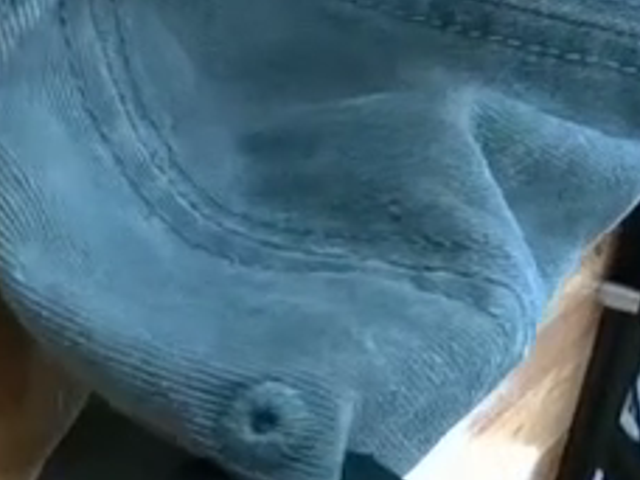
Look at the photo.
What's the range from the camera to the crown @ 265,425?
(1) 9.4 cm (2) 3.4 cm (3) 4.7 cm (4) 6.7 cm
1

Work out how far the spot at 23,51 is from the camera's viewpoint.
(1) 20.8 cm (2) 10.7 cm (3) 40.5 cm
2

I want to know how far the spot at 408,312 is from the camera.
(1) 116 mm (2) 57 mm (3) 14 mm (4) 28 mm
1

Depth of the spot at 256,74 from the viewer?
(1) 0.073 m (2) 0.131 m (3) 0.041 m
2

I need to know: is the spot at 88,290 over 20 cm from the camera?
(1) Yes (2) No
2

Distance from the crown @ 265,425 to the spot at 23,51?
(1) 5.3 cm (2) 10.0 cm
1

